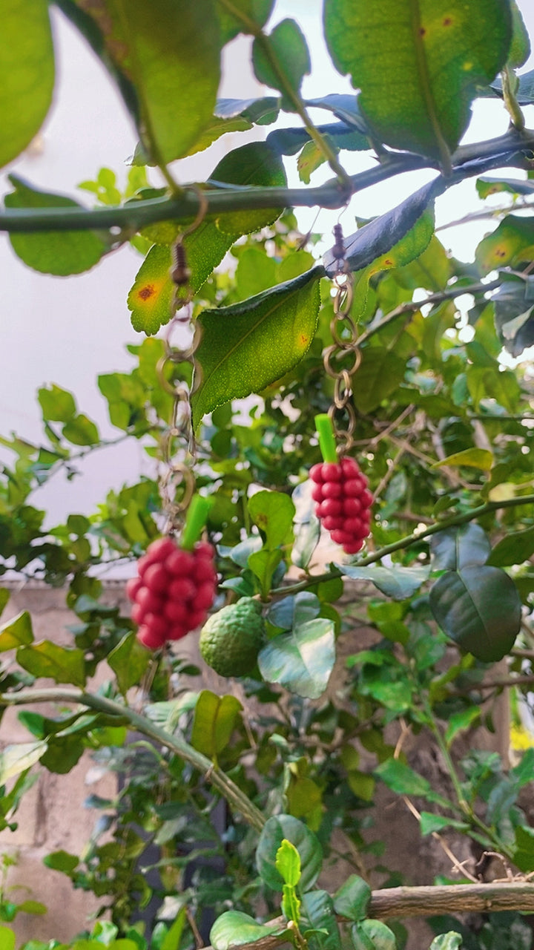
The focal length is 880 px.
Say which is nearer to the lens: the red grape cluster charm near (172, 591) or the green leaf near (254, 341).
the red grape cluster charm
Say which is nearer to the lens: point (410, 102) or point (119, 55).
point (119, 55)
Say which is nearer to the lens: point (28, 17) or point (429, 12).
point (28, 17)
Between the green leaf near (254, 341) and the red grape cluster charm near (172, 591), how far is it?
7.9 centimetres
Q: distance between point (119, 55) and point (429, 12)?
6.4 centimetres
